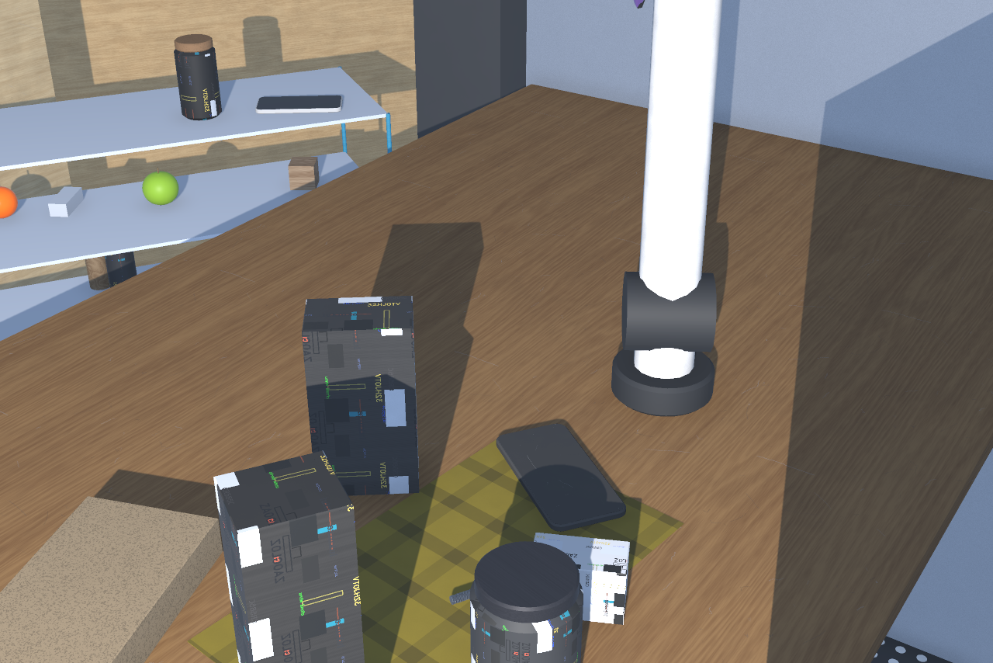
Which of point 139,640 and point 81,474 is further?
point 81,474

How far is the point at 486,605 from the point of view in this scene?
2.991 feet

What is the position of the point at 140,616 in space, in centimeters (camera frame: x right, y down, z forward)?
(-28.2, 22.6, 98.0)

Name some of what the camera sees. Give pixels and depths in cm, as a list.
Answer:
- phone (560,477): 119.3 cm

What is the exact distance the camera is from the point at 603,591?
1.012 meters

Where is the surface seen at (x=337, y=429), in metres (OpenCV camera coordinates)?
(-0.147, 0.091, 1.143)

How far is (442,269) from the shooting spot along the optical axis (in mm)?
1608

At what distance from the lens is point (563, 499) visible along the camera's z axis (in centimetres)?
116.3

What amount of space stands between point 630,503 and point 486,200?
73.7 centimetres

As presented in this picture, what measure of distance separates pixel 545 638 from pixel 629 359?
48.6 centimetres

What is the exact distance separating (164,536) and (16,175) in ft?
5.433

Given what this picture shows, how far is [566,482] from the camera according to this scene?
46.70 inches

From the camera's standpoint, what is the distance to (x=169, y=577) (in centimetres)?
102.1

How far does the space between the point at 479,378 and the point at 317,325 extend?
0.309m

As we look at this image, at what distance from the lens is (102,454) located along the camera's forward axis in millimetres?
1242

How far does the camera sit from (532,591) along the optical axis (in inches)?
35.89

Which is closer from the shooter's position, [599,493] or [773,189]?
[599,493]

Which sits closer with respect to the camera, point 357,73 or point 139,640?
point 139,640
